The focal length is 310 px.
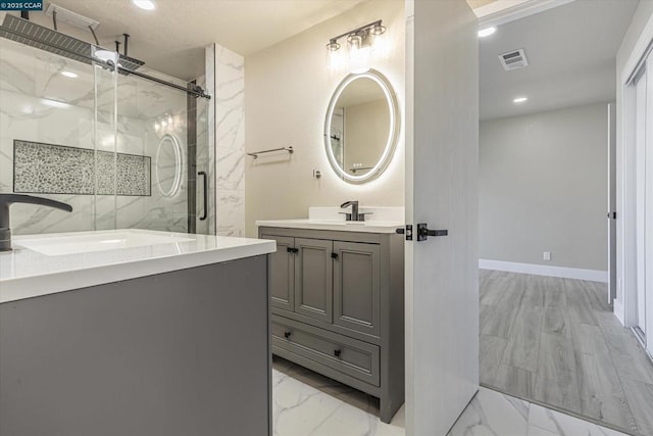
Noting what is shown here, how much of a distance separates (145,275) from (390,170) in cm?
173

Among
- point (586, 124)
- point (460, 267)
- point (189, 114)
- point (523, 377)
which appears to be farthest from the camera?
point (586, 124)

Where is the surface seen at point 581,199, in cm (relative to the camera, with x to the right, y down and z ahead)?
(362, -26, 445)

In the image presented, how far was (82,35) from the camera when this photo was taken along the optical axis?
8.68 feet

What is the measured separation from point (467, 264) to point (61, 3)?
320 centimetres

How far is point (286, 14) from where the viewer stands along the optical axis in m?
2.33

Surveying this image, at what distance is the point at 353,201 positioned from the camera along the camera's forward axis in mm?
2201

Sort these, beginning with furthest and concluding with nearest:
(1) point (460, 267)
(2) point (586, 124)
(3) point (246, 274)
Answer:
(2) point (586, 124), (1) point (460, 267), (3) point (246, 274)

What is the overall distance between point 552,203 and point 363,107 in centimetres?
399

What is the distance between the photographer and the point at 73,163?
2674 millimetres

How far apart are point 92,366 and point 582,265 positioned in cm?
563

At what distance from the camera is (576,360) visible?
211 centimetres

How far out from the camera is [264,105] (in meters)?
2.83

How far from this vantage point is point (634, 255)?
2543 millimetres

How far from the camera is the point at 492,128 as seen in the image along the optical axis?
203 inches

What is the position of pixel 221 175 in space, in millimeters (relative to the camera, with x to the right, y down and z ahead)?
(-950, -389, 2842)

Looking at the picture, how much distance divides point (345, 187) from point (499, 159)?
3937 millimetres

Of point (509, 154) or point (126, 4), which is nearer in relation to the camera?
point (126, 4)

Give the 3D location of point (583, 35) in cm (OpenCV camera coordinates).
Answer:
(222, -158, 271)

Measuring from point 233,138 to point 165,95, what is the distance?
0.74 meters

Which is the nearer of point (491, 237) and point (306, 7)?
point (306, 7)

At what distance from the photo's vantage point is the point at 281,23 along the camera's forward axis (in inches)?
96.5
